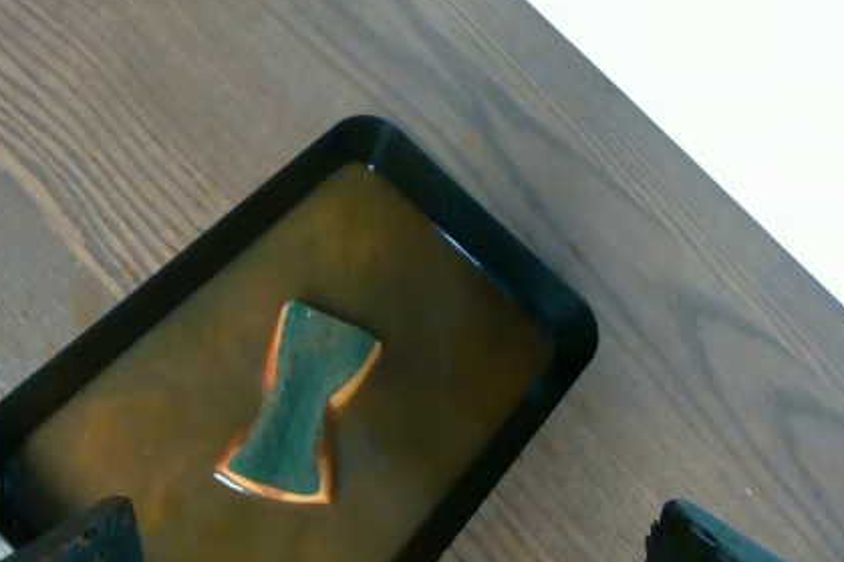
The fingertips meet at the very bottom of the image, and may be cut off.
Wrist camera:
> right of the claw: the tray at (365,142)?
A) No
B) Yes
A)
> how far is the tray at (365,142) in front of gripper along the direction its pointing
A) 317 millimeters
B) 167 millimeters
A)
